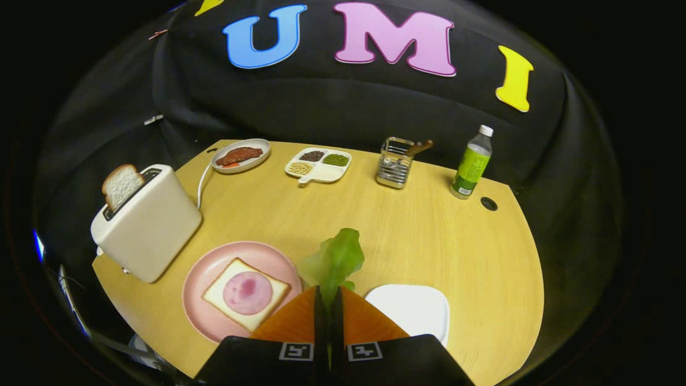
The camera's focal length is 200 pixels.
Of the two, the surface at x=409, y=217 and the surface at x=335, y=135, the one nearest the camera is the surface at x=409, y=217.
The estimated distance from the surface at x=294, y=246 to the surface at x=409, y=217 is 23 cm.
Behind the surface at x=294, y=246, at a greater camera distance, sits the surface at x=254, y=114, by 33 cm.
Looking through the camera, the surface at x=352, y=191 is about 45 cm away.
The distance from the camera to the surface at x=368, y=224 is 37 cm.
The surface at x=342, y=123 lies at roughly 62 cm from the camera.
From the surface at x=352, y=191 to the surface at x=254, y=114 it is 52 cm.
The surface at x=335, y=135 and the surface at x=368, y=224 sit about 41 cm from each other.
